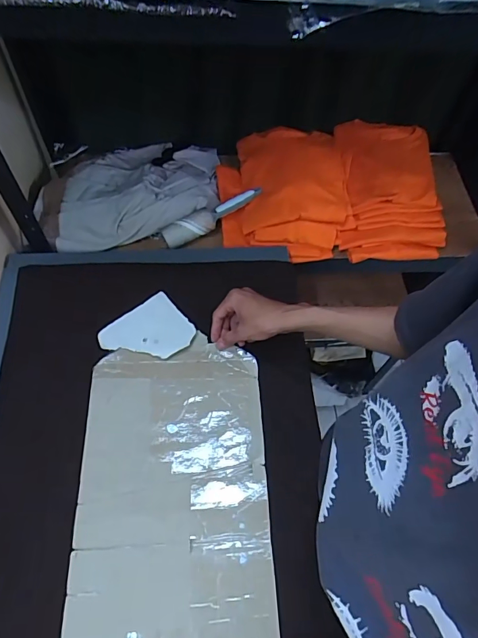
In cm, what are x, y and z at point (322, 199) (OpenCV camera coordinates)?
(16.2, -23.2, 82.9)

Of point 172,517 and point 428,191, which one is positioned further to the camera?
point 428,191

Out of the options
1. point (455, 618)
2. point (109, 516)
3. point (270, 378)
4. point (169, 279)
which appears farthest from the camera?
point (169, 279)

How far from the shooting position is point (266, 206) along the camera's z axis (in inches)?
32.86

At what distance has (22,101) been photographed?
2.739 feet

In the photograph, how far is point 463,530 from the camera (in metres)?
0.293

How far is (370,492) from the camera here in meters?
0.409

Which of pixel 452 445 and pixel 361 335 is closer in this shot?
pixel 452 445

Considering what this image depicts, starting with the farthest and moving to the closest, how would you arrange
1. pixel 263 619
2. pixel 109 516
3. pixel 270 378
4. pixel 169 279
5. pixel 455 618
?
pixel 169 279, pixel 270 378, pixel 109 516, pixel 263 619, pixel 455 618

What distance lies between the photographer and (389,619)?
0.368 metres

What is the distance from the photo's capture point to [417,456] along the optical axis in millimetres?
360

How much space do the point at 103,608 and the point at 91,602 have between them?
0.017 metres

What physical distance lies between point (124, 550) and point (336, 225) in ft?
2.185

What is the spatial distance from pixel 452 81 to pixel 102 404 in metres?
0.857

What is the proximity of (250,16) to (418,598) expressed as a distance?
54.9cm

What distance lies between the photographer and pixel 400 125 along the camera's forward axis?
0.921 metres

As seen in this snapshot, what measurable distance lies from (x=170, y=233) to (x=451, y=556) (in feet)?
2.250

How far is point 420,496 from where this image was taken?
342mm

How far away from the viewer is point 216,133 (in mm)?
922

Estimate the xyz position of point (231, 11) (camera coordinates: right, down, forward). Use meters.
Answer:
(-0.008, -0.301, 0.417)

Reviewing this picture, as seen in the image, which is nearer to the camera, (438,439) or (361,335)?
(438,439)

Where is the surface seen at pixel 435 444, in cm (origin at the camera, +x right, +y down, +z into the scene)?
(15.6, 10.0, 33.9)

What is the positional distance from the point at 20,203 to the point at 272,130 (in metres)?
0.530
